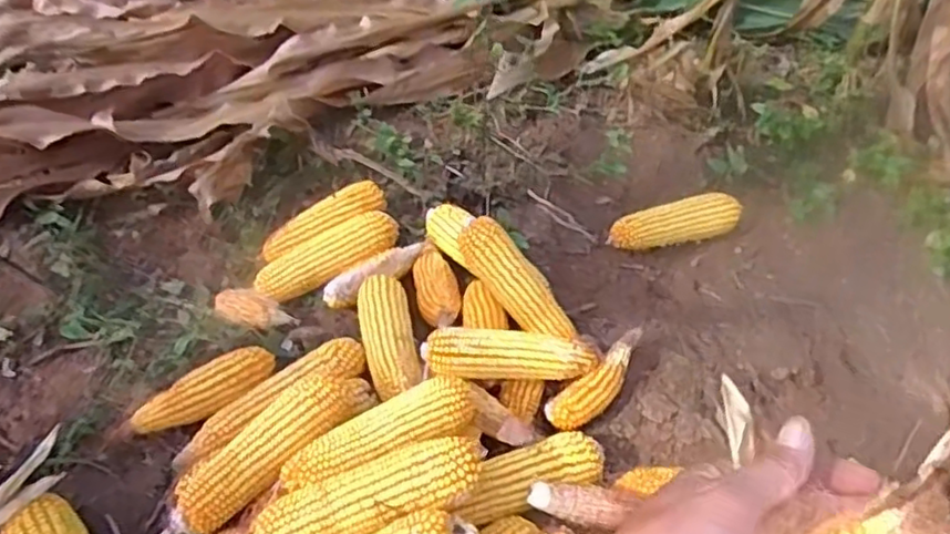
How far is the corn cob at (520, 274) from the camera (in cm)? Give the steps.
Endpoints: (468, 223), (571, 339)
Real size: about 19.0 cm
Apparent size = sqrt((571 - 468)^2 + (339 - 223)^2) = 155 px
Focal length: about 730 px
Depth = focal length * real size / apparent size = 730 * 19.0 / 155 = 89.5 cm
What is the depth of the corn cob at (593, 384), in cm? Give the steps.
Endpoints: (546, 419), (642, 333)
Real size: about 15.0 cm
Apparent size = sqrt((642 - 546)^2 + (419 - 333)^2) = 129 px
Depth = focal length * real size / apparent size = 730 * 15.0 / 129 = 84.9 cm
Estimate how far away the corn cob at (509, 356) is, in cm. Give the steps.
Endpoints: (419, 350), (599, 362)
Real size: about 20.2 cm
Apparent size = sqrt((599 - 419)^2 + (362 - 350)^2) = 180 px
Depth = focal length * real size / apparent size = 730 * 20.2 / 180 = 81.9 cm
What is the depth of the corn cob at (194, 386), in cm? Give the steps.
Endpoints: (135, 433), (266, 350)
Real size: about 17.4 cm
Apparent size = sqrt((266 - 135)^2 + (433 - 350)^2) = 155 px
Depth = focal length * real size / apparent size = 730 * 17.4 / 155 = 81.9 cm
